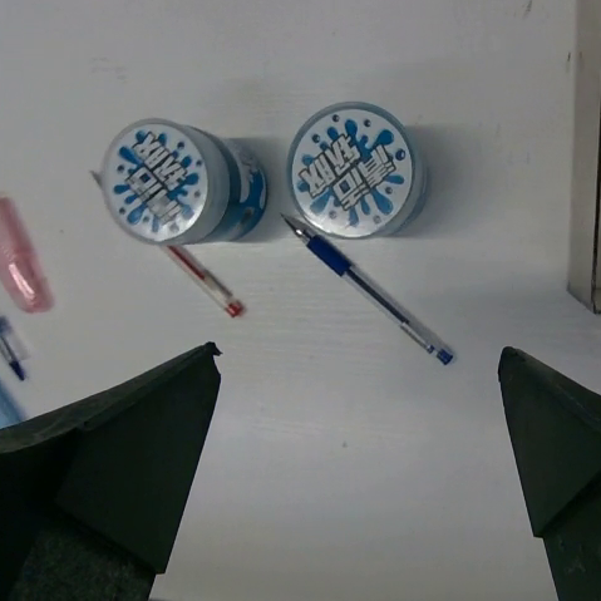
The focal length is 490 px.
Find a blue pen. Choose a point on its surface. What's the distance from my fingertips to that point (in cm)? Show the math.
Where the fingertips would meet: at (356, 359), depth ≈ 14.9 cm
Blue pen: at (341, 262), depth ≈ 30.1 cm
Ahead = object depth - fingertip depth = 30.1 - 14.9 = 15.2 cm
Right of the fingertips ≈ -1.5 cm
Down from the fingertips ≈ -4.0 cm
Straight-line distance = √(ahead² + right² + down²) = √(15.2² + (-1.5)² + (-4.0)²) = 15.8 cm
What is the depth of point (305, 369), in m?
0.321
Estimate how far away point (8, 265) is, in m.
0.339
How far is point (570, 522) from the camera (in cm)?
9.6
